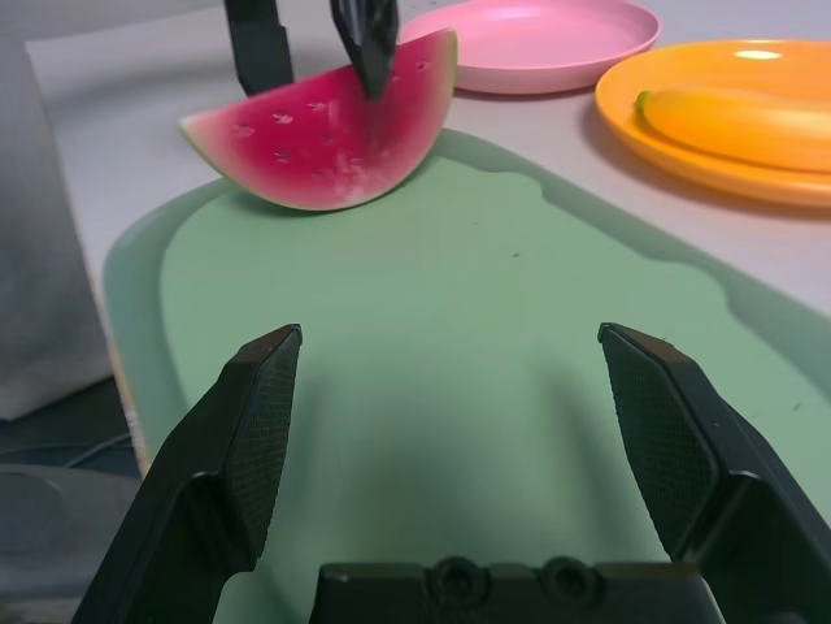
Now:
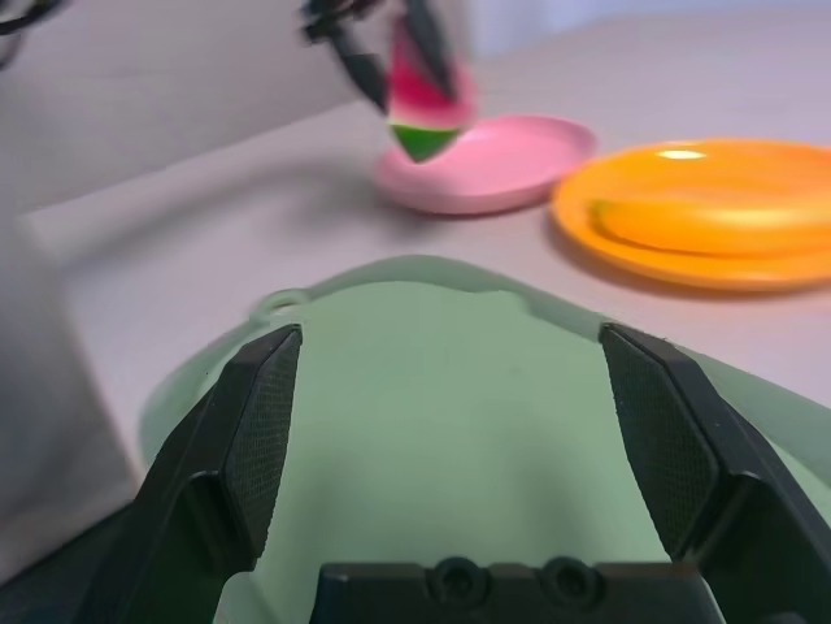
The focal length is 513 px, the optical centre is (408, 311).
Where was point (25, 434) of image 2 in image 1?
[29, 292]
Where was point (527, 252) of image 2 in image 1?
[558, 143]
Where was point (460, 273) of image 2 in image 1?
[480, 156]
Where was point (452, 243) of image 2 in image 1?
[476, 125]
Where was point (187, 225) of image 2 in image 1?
[191, 77]
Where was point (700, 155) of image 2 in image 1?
[775, 55]
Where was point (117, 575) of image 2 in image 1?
on the gripper
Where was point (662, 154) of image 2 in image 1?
[732, 49]
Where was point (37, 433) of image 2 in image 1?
[40, 292]
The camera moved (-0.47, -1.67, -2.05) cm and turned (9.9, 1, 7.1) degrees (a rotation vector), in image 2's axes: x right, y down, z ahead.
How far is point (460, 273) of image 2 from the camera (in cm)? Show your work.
In image 1: (480, 156)
Lens distortion: small
Without the rotation = (480, 156) rotated by (-9.9, -1, -7.1) degrees = (455, 242)
Shift in y = 242 − 273 = -31 px
Pixels from centre = 242 − 311 = -69 px
Depth = (focal length × move down − pixels from centre × move ahead) / shift = (513 × (-1.67) − (-69) × (-2.05)) / (-31) = (-856.71 − 141.45) / (-31) = -998.16 / (-31) = 32.2 cm
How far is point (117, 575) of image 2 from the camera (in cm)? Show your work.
In image 1: it moves with the camera, so can't triangulate
Depth ≈ 6.4 cm
